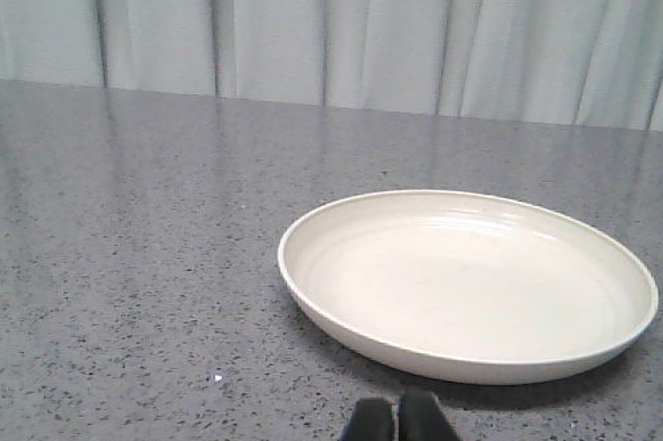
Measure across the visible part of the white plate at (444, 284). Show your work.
True span ≈ 18.3 cm
Endpoints: (276, 256), (653, 319)
Span in pixels = √((653 − 276)² + (319 − 256)²) = 382 px
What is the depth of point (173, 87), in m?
0.74
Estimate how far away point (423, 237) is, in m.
0.41
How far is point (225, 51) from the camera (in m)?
0.73
